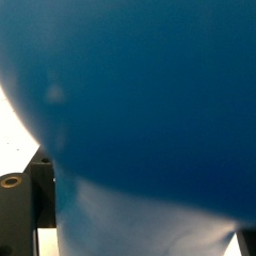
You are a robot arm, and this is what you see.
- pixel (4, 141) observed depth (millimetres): 204
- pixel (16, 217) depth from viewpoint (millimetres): 56
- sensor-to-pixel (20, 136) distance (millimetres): 210
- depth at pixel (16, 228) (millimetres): 52
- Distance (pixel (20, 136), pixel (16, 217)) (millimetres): 171
